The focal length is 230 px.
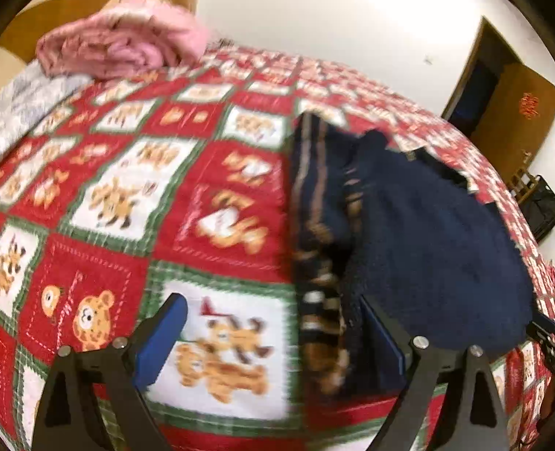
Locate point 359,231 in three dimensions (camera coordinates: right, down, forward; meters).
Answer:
(0.051, 0.003, 0.133)

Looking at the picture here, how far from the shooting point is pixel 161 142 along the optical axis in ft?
0.630

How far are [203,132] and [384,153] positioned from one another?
0.196 metres

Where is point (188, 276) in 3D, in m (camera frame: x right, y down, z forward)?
(-0.049, 0.028, 0.115)

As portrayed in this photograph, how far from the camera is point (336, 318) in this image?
11.0 centimetres

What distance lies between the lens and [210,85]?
306 mm

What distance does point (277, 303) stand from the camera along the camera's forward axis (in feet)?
0.392

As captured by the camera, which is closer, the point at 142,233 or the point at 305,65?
the point at 142,233

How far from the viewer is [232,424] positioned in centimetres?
7.2

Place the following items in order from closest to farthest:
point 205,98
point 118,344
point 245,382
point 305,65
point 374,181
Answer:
point 118,344
point 245,382
point 374,181
point 205,98
point 305,65

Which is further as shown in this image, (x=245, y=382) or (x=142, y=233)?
(x=142, y=233)

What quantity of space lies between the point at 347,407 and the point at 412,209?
0.163 meters

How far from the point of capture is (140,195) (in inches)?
5.57

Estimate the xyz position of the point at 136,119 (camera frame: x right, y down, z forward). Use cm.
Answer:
(-17.1, -13.2, 21.3)

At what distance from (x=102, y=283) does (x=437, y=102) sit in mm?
2680

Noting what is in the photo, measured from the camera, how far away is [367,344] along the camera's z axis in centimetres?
8.6

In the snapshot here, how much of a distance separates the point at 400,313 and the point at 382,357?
5.7 centimetres

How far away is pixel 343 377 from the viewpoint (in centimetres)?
8.3

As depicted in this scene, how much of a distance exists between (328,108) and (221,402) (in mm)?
430

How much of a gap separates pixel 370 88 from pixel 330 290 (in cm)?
92.1

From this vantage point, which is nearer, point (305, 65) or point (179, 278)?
point (179, 278)

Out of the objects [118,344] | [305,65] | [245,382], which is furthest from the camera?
[305,65]

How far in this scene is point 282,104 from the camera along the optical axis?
31.2cm
